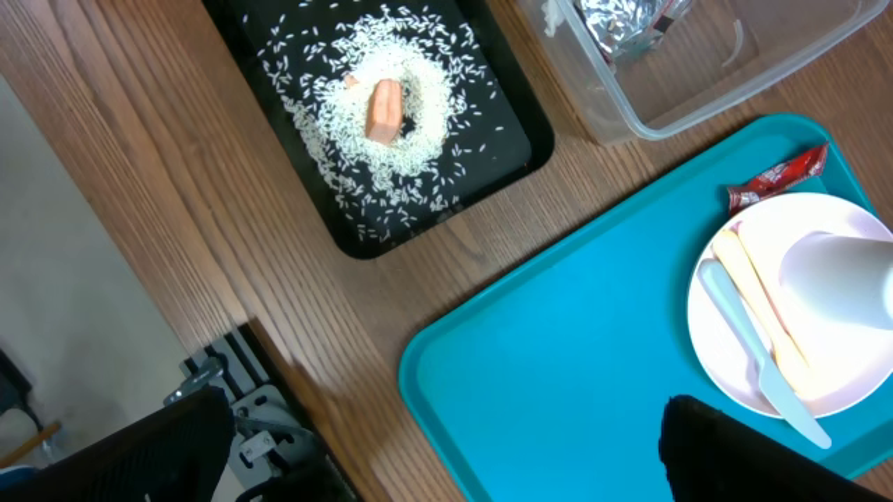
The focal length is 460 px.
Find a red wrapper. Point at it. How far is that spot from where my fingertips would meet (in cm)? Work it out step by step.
Where the fingertips would meet: at (443, 412), depth: about 9.5 cm
Red wrapper: at (798, 169), depth: about 36.9 cm
Ahead = object depth - fingertip depth = 36.9 - 9.5 = 27.4 cm
Right of the fingertips: about 28.9 cm
Down from the fingertips: about -10.2 cm
Total distance = sqrt(ahead^2 + right^2 + down^2) = sqrt(27.4^2 + 28.9^2 + (-10.2)^2) = 41.1 cm
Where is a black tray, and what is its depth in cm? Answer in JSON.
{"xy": [516, 154], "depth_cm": 37.9}
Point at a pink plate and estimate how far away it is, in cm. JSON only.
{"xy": [847, 349], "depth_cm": 37.9}
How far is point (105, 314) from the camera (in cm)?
107.8
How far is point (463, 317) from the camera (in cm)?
38.2
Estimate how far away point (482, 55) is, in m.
0.37
